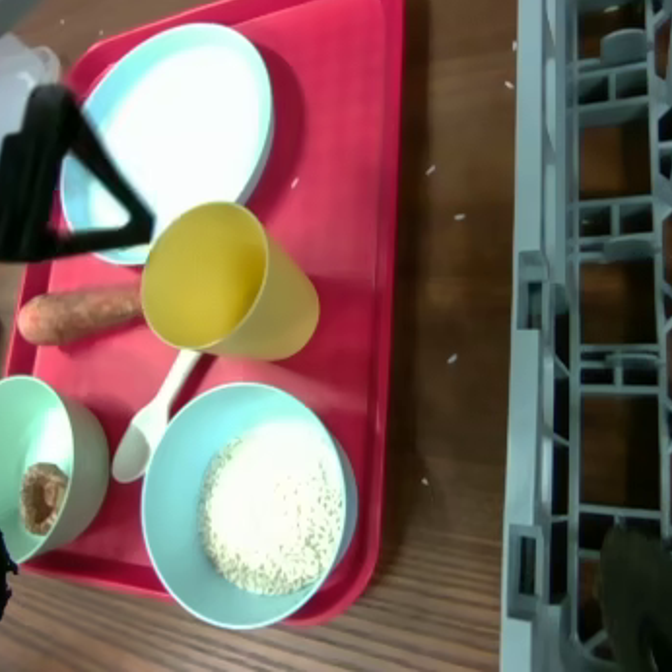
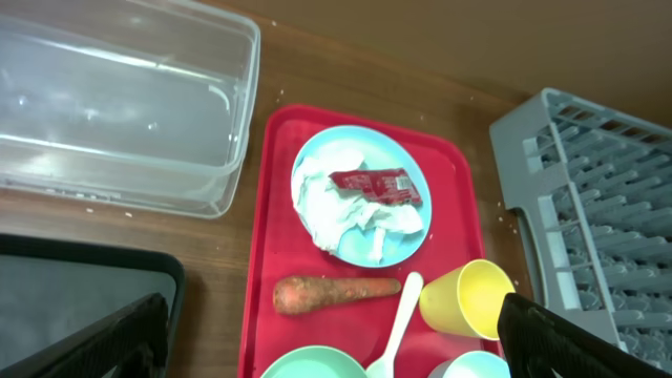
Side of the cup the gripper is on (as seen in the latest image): left
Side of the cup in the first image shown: left.
